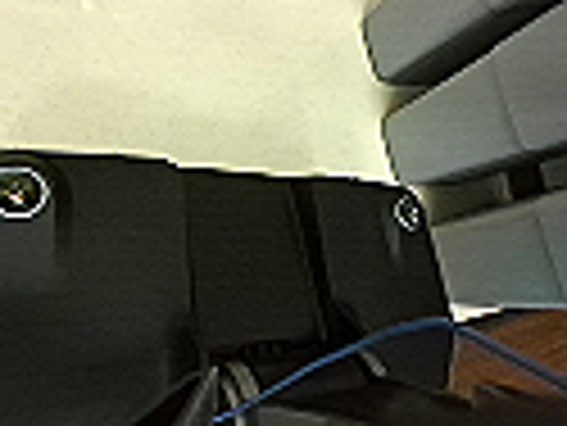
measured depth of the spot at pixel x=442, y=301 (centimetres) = 67.2
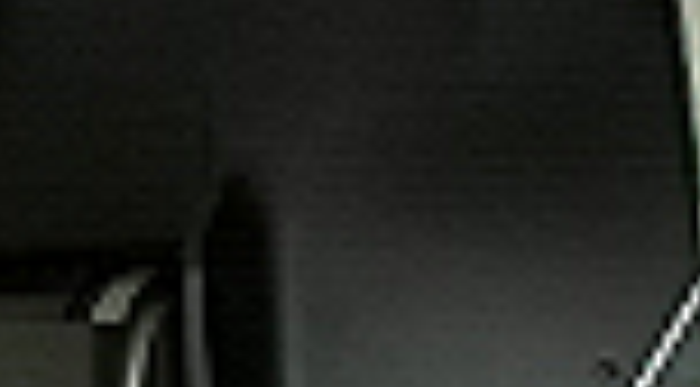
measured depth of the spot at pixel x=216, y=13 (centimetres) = 43.8
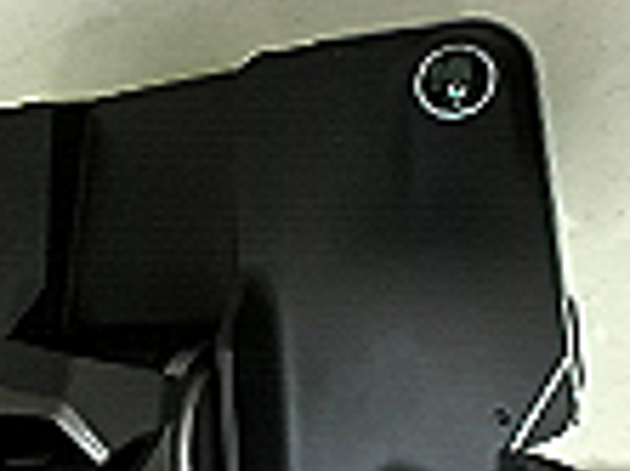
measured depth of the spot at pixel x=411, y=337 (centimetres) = 38.5
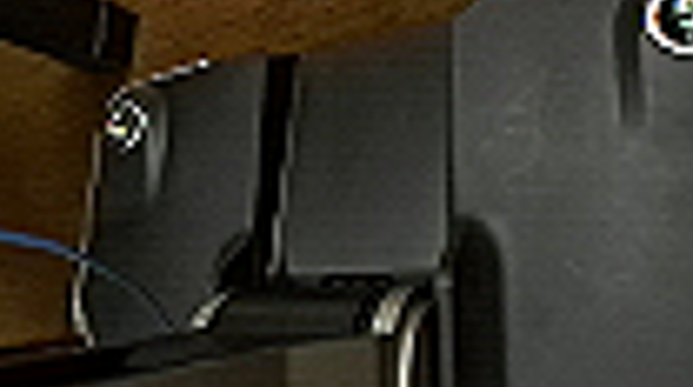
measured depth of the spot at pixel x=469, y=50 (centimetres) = 49.4
